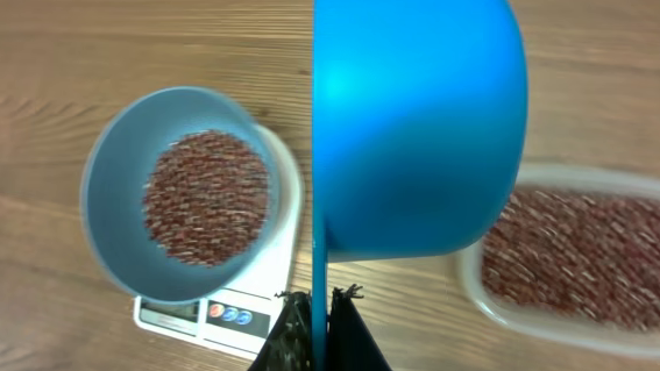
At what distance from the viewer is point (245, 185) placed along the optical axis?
330 mm

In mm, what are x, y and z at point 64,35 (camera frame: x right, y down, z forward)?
(-324, -184, 452)

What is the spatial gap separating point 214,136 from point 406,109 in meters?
0.286

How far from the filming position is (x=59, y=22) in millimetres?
455

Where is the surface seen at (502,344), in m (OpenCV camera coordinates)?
(0.147, 0.136, 0.323)

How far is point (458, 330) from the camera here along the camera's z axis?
33.1 cm

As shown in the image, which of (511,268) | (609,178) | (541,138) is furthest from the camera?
(541,138)

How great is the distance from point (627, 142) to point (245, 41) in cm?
37.3

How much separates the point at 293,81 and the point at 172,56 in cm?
14.8

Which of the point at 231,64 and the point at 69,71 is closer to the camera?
the point at 231,64

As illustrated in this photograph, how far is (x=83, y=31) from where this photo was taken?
44.6 centimetres

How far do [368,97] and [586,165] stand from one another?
0.319m

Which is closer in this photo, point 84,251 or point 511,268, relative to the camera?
point 511,268

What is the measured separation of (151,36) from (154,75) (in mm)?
47

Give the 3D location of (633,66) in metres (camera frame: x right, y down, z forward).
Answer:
(0.263, -0.103, 0.320)

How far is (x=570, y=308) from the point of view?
0.915 feet

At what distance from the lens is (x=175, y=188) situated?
340 millimetres

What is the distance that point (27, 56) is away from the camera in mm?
460

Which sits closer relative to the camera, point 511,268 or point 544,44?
point 511,268

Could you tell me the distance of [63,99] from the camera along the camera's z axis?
442 millimetres

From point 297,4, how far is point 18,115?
0.367 m

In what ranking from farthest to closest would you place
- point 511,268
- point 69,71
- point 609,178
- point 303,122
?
point 69,71 > point 303,122 > point 511,268 > point 609,178

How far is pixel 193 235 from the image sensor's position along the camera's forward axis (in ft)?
1.096
